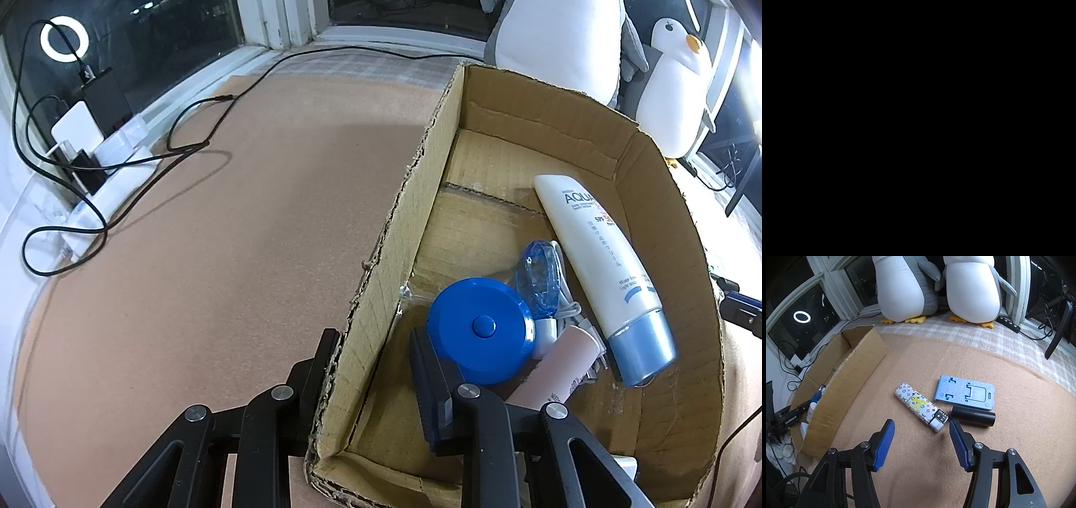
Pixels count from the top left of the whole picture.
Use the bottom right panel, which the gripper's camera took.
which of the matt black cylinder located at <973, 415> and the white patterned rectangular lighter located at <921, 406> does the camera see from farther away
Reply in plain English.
Comparing how far the matt black cylinder located at <973, 415> and the white patterned rectangular lighter located at <921, 406> are from the camera, the farther is the white patterned rectangular lighter.

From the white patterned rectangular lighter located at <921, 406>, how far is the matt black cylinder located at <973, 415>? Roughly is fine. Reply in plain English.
The white patterned rectangular lighter located at <921, 406> and the matt black cylinder located at <973, 415> are 0.06 m apart.

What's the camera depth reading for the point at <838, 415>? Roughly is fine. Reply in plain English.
The camera sees the point at <838, 415> at a depth of 0.16 m.

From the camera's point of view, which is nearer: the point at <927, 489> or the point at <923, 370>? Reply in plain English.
Of the point at <927, 489> and the point at <923, 370>, the lower depth value goes to the point at <927, 489>.

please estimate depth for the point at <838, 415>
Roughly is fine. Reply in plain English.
The distance from the camera to the point at <838, 415> comes out to 0.16 m.

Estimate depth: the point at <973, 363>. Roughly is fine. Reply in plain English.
Looking through the camera, the point at <973, 363> is about 0.17 m away.

